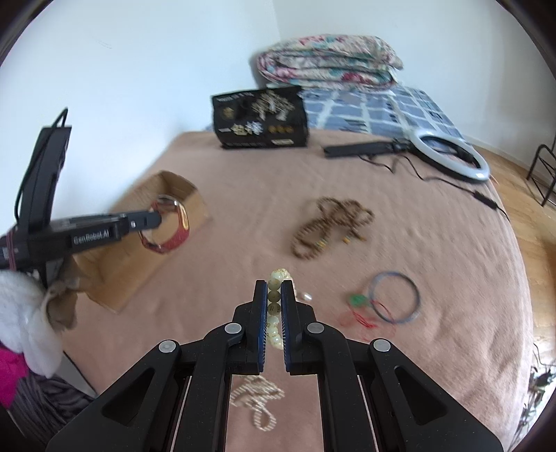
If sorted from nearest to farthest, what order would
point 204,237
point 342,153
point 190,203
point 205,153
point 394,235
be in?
point 394,235
point 190,203
point 204,237
point 342,153
point 205,153

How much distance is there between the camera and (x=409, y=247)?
26.4 cm

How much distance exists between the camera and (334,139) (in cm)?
48.6

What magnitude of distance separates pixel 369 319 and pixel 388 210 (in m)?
0.187

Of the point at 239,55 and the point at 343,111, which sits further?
the point at 239,55

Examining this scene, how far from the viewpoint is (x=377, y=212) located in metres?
0.317

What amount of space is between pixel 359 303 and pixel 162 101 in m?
0.770

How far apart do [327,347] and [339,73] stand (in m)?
1.163

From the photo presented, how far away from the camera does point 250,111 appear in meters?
0.454

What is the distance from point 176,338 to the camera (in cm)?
23.5

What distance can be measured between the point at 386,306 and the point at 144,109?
0.764m

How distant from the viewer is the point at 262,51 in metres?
0.951

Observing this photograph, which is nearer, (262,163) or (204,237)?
(204,237)

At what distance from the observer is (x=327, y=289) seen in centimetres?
25.1

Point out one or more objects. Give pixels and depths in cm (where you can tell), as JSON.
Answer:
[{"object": "folded floral quilt", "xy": [327, 59], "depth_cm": 78.4}, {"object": "black printed bag", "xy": [261, 120], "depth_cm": 46.2}, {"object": "white ring light", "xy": [448, 153]}, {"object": "small white pearl-like bead", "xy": [307, 296], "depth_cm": 24.7}]

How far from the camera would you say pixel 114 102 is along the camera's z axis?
1.280ft

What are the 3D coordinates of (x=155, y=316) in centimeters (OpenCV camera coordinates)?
(-17.3, 12.5, 25.9)

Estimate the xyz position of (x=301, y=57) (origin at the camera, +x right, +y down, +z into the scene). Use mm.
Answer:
(140, -877, 813)
